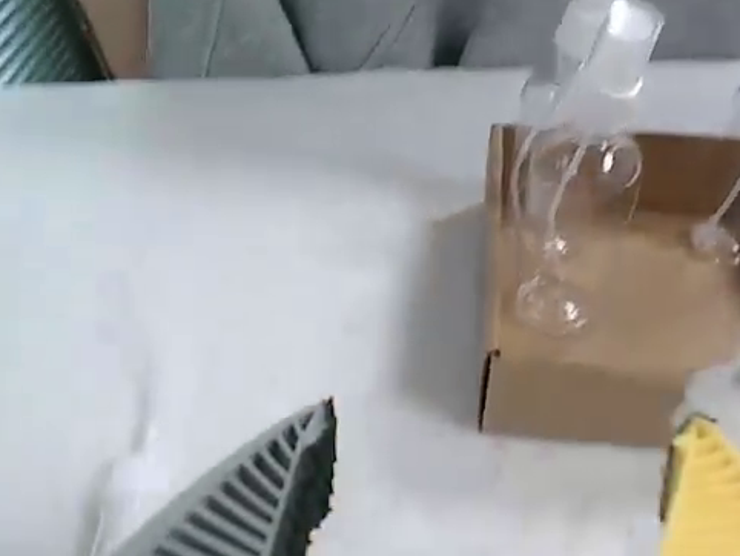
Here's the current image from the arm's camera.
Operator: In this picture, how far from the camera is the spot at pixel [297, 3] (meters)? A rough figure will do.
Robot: Roughly 0.50 meters
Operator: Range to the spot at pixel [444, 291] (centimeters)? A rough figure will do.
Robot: Roughly 34 centimeters
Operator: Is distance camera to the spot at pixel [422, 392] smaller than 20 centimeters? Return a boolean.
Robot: False
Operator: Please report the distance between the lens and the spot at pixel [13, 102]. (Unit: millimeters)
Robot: Roughly 527 millimeters
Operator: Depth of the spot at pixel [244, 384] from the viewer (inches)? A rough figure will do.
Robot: Roughly 12 inches
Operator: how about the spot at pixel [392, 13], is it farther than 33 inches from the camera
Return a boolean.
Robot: False
